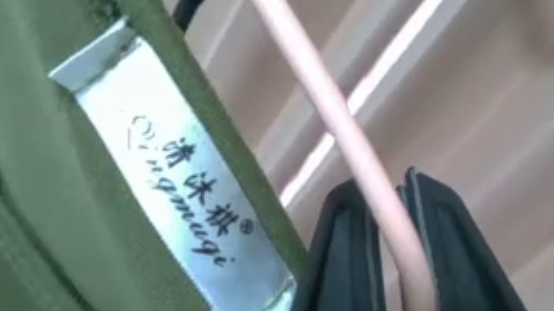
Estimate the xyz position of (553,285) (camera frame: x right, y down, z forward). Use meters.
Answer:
(0.317, 0.148, 0.674)

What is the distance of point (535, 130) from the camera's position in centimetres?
64.0

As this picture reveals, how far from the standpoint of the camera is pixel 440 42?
683 millimetres

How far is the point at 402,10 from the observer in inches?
27.92

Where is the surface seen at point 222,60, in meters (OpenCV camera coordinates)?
(-0.074, -0.134, 0.922)

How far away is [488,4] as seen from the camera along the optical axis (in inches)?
25.02

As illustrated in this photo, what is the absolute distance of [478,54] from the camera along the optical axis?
0.654m

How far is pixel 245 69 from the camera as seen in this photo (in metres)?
0.881

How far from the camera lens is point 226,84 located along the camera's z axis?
0.922 m

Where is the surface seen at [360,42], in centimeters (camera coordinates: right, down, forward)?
(10.1, -13.2, 75.0)

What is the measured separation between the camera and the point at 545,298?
0.685 meters

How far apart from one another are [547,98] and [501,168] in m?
0.097

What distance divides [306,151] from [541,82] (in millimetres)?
330

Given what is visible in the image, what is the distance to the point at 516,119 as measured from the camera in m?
0.653
